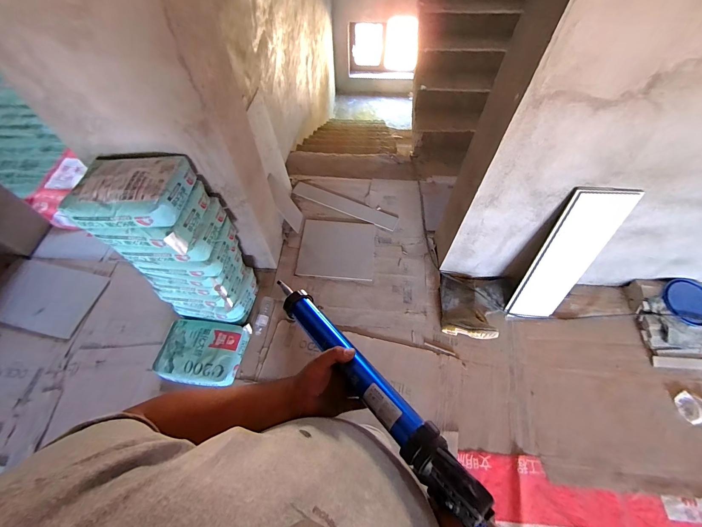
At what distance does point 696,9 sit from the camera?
0.733m

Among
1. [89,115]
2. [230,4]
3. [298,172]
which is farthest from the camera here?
[298,172]

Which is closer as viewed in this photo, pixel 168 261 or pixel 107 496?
pixel 107 496

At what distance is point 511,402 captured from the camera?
153.2cm

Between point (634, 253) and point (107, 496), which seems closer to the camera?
point (107, 496)

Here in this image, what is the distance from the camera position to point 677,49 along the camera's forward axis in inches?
31.62

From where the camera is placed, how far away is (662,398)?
4.995 feet

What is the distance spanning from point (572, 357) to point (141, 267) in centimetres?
217.1

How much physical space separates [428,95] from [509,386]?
225.9 centimetres

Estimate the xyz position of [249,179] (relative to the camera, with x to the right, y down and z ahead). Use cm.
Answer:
(-46.3, -38.1, 140.1)

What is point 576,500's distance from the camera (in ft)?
4.357

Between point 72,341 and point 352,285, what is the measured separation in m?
1.608

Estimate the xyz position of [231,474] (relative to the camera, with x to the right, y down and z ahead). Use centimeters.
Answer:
(-10.6, 18.7, 27.2)

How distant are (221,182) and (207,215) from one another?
16.1 centimetres

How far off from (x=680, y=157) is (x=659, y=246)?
0.646 metres

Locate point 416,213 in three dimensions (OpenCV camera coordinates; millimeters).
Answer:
(464, -355, 2181)

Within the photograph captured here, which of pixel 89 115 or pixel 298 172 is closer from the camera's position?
pixel 89 115

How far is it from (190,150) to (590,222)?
1702mm

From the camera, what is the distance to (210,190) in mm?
1326

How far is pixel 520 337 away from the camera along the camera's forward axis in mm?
1710

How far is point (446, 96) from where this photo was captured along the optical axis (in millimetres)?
2495

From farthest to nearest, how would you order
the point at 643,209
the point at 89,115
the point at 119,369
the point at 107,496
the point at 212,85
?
the point at 119,369 → the point at 643,209 → the point at 89,115 → the point at 212,85 → the point at 107,496

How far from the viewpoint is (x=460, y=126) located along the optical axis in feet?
8.245
